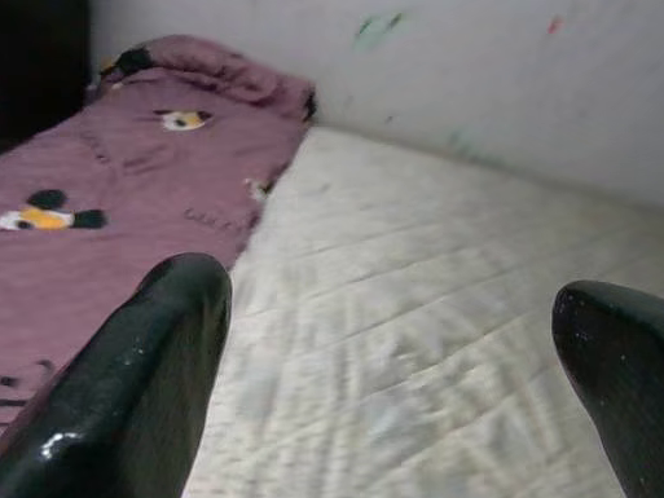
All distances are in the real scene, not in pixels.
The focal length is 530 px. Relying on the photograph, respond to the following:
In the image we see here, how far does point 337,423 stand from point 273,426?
0.230ft

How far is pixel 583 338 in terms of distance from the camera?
0.09 metres

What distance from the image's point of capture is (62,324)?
0.60m

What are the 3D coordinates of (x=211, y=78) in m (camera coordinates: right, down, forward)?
(-0.294, -0.420, 1.317)

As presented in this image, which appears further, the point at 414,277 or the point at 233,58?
the point at 233,58

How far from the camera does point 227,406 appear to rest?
1.875 feet

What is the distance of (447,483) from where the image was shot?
1.766 ft

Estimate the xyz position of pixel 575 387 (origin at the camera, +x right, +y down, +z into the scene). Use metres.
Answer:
(0.045, 0.026, 0.094)

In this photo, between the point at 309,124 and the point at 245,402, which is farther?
the point at 309,124

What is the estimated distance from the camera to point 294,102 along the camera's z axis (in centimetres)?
129.0

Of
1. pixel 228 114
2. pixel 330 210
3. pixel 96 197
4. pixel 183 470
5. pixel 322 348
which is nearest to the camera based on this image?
pixel 183 470

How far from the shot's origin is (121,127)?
105.8 centimetres

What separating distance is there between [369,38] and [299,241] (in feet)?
2.29

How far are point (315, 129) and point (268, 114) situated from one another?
0.15 meters

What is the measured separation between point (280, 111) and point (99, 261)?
70.3cm

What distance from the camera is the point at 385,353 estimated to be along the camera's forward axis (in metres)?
0.69

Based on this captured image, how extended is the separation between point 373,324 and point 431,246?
0.29 metres

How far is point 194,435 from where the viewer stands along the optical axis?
0.09 metres

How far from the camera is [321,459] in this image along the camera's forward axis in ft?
1.76

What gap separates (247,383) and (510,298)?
0.49m

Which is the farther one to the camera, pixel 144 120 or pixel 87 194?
pixel 144 120

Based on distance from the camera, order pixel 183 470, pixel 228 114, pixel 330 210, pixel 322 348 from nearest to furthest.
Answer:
pixel 183 470, pixel 322 348, pixel 330 210, pixel 228 114

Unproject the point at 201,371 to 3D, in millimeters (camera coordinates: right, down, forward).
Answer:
(-21, 20, 86)
